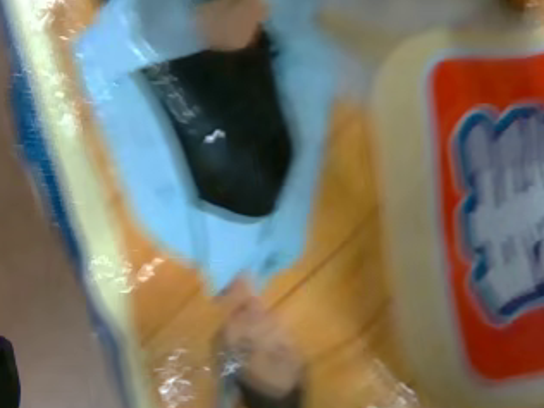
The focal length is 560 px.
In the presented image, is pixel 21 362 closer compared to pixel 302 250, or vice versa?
pixel 302 250

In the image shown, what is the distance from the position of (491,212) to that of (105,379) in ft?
0.426

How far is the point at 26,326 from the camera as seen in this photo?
0.535 feet

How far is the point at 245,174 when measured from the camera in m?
0.078

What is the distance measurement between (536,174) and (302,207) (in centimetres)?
3.2

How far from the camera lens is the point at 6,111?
0.134 meters

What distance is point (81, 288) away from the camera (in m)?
0.154

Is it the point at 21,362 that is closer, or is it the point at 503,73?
the point at 503,73

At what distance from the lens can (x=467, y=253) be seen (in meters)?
0.076

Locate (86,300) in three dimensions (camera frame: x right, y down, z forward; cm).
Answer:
(-5.1, 2.7, 15.5)

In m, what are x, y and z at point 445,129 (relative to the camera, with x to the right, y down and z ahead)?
(0.023, -0.010, 0.075)

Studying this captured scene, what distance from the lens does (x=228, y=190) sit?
7.9 centimetres

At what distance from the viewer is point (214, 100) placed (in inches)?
2.96

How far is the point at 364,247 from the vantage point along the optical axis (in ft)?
0.256

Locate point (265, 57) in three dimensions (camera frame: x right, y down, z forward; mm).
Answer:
(-1, -20, 74)

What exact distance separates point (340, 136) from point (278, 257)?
19mm

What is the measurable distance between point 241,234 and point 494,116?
3.8 cm

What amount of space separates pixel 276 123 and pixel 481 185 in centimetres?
2.9

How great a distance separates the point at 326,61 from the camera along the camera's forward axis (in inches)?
2.93

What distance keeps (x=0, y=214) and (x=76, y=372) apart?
5.3 cm
